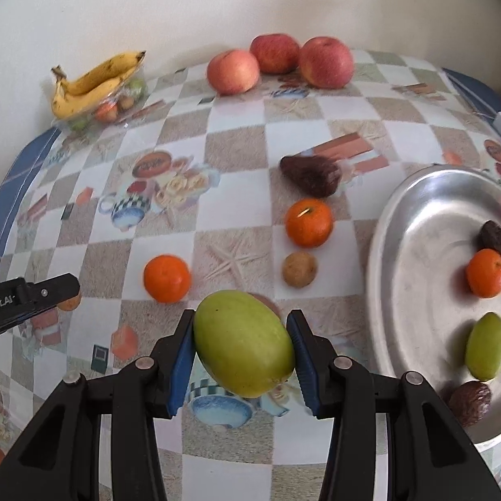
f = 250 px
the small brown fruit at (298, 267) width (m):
0.024
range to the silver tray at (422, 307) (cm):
14.4
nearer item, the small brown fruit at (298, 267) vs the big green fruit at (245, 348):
big green fruit
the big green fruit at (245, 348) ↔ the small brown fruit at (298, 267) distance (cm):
8.4
